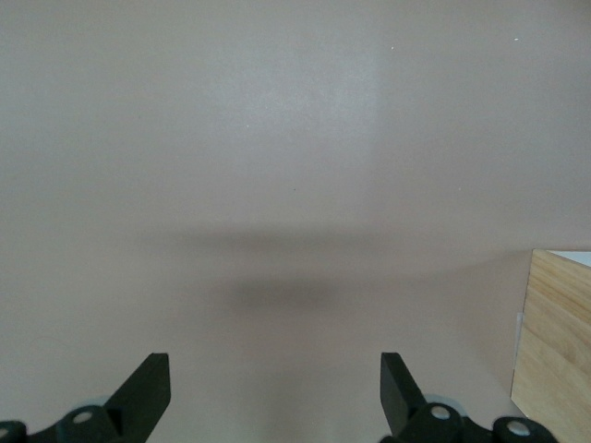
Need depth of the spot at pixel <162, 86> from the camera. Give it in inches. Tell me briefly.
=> The spot at pixel <162, 86> sits about 18.8 inches away.
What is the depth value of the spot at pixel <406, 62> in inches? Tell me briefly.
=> It's about 18.7 inches away.
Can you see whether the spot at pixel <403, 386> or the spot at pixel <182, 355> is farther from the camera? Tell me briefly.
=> The spot at pixel <182, 355> is more distant.
